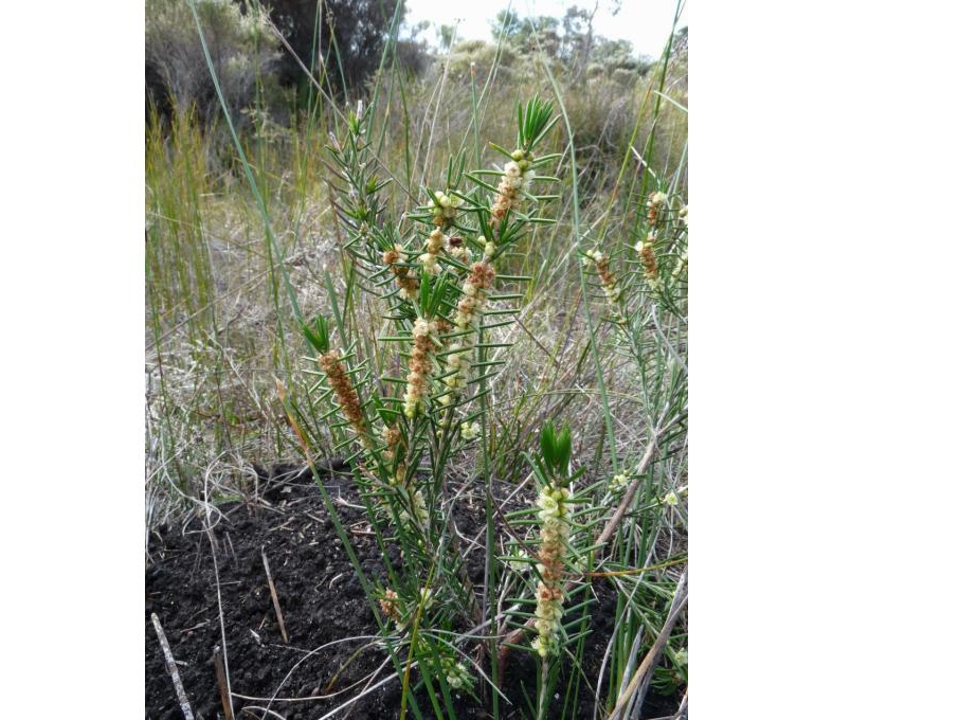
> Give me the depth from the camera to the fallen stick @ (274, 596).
69.8 centimetres.
